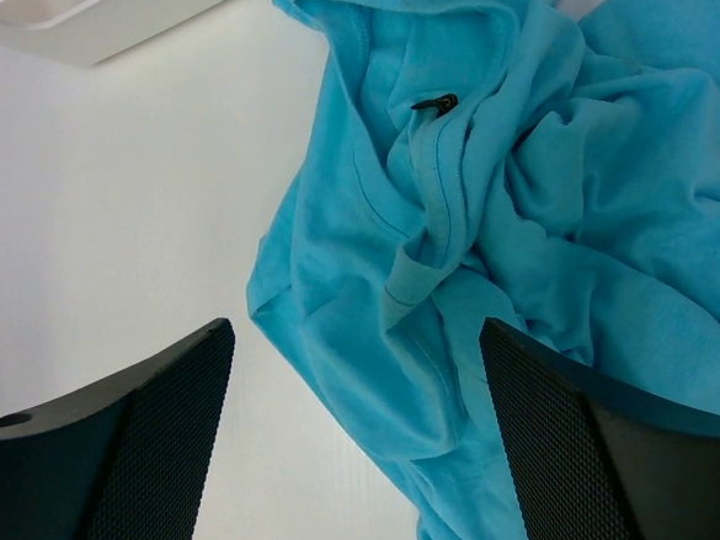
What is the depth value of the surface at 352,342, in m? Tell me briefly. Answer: That's 0.238 m.
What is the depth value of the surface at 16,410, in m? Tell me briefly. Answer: That's 0.387 m.
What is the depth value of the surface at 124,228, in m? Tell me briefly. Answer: That's 0.334 m.
